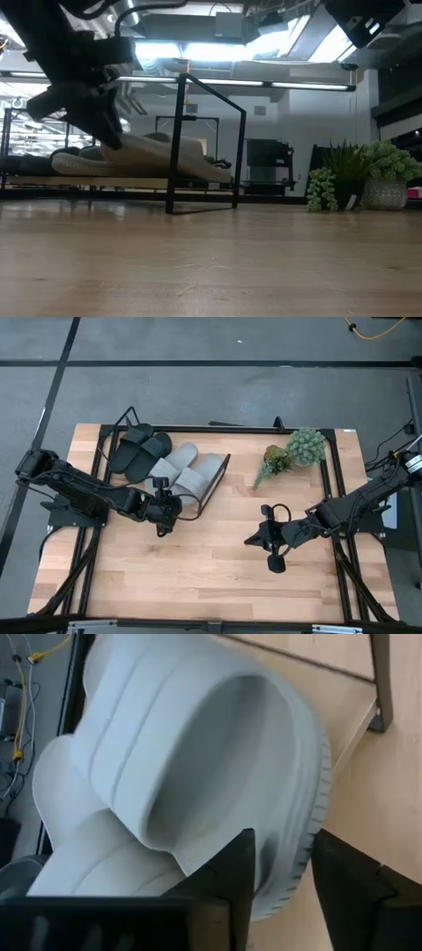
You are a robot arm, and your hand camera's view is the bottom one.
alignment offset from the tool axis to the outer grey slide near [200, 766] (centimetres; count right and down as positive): [-3.6, -2.2]
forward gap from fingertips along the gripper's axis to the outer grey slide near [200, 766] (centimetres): 3.7
